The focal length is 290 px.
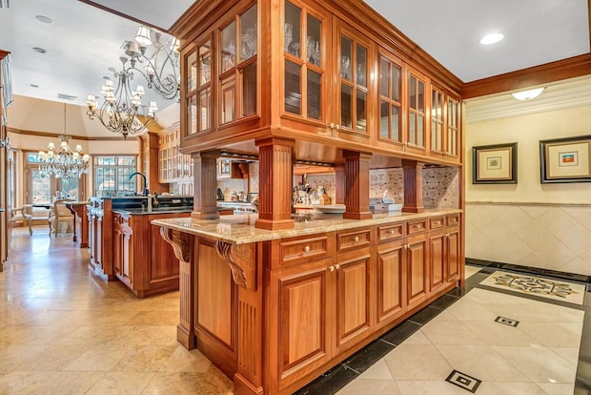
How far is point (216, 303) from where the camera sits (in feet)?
6.05

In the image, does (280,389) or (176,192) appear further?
(176,192)

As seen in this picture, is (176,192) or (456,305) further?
(176,192)

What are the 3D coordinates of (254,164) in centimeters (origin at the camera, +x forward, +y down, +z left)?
(607, -69, 88)

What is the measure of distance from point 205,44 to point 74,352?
2.31 meters

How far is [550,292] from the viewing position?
3283mm

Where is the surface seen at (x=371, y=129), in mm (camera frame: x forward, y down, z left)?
(2047, -484, -538)

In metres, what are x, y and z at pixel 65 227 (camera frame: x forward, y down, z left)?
(7.34, 0.78, 5.92)

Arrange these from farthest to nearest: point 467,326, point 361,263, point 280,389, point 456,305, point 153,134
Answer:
point 153,134, point 456,305, point 467,326, point 361,263, point 280,389

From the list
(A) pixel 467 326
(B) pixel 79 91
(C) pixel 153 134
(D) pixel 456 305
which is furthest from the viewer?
(C) pixel 153 134

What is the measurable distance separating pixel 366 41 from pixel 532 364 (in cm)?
247

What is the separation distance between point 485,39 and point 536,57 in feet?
2.57

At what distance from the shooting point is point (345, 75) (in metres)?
1.86

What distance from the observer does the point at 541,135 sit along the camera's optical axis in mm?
4005

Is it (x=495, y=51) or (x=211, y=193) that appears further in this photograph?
(x=495, y=51)

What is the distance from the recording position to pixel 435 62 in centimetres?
273

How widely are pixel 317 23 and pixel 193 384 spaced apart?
2.26m

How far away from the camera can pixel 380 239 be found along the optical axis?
2.16 meters

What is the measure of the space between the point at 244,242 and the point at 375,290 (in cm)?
124

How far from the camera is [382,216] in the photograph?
8.05 ft

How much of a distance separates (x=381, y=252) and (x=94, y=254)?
401 cm

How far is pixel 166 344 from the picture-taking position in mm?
2139

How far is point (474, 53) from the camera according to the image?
2.62 metres
